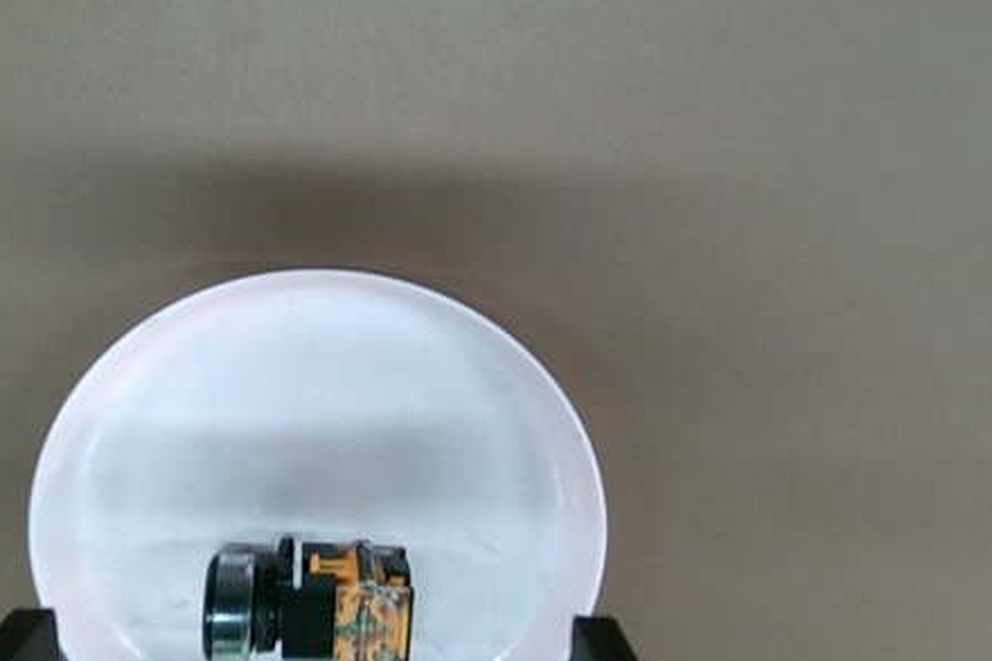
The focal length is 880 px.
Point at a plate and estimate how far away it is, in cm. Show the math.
Location: (307, 404)
Opposite edges: (30, 530), (605, 530)
Size in the image = 605 - 30 = 575 px
True size: about 18.4 cm
Distance = focal length * true size / size in the image = 880 * 18.4 / 575 = 28.2 cm
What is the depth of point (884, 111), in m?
0.268
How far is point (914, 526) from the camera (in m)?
0.303
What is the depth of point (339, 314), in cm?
27.3
